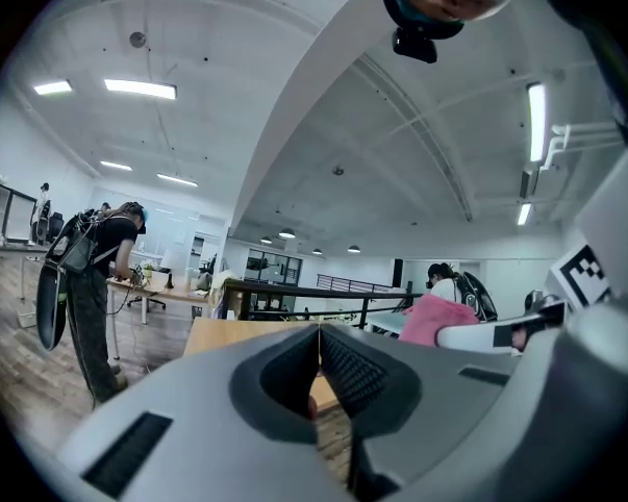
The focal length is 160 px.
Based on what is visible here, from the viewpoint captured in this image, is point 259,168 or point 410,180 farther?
point 410,180

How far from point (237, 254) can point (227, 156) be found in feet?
12.936

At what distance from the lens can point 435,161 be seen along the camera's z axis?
219.8 centimetres

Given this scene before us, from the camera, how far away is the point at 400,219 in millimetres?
4904

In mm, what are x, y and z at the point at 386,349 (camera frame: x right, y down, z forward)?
(35, 48, 65)

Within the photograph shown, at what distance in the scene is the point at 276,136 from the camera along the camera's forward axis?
1.070 meters

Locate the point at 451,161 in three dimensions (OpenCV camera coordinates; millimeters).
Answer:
(2540, -1632, 2069)

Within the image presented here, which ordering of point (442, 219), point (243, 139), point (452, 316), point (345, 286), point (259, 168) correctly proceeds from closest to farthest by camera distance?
point (452, 316)
point (259, 168)
point (243, 139)
point (442, 219)
point (345, 286)

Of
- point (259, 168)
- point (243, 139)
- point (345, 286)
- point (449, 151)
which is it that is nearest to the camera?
point (259, 168)

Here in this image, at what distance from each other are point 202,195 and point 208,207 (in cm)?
57.0

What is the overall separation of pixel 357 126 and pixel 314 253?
5200mm

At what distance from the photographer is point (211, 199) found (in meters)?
4.771

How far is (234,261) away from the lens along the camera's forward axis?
19.924ft

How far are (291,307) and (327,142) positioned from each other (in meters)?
7.405

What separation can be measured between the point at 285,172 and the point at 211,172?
2472 mm

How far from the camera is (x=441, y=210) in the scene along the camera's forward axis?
3.899 meters

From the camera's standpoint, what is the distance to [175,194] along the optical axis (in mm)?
3928

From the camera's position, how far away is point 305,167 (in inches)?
130.29

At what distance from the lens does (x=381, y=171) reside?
3.020m

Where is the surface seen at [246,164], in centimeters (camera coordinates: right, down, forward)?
(-178.0, -226.9, 358.1)

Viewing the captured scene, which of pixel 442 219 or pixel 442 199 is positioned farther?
pixel 442 219

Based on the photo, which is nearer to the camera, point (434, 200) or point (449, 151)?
point (449, 151)

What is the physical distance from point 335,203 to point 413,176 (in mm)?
2369
